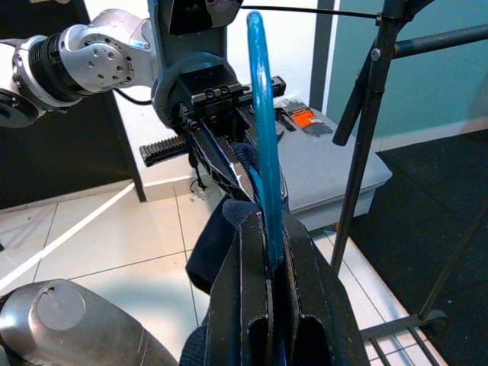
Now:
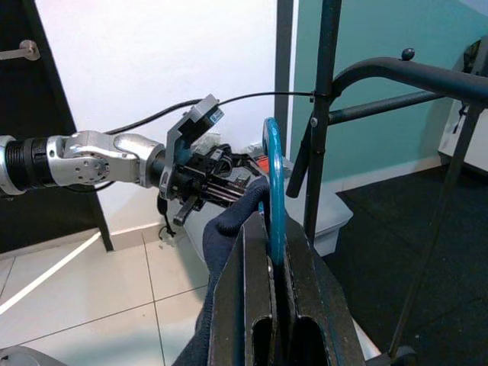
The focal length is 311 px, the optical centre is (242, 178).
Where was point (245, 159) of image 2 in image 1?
[279, 114]
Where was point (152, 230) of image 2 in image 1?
[183, 183]
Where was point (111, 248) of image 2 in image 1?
[144, 199]
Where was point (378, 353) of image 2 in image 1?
[406, 314]
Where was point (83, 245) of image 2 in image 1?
[118, 194]
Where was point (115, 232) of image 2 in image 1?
[148, 183]
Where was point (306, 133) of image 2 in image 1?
[363, 68]
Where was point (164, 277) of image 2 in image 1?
[194, 228]
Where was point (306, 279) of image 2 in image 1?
on the gripper
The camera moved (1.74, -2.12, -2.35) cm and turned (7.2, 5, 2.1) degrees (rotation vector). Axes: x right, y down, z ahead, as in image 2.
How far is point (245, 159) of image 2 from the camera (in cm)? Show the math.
In image 1: (279, 114)
Lens distortion: small
With the camera's turn undone = (279, 114) rotated by (-7.2, -5, -2.1) degrees = (250, 153)
Shift in y = 153 - 159 = -6 px, too small to triangulate
Estimated depth: about 113.4 cm
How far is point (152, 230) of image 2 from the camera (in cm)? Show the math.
In image 1: (183, 183)
Lens distortion: small
With the camera's turn undone = (183, 183) rotated by (-7.2, -5, -2.1) degrees = (154, 226)
Shift in y = 226 - 230 = -4 px, too small to triangulate
Estimated depth: about 129.7 cm
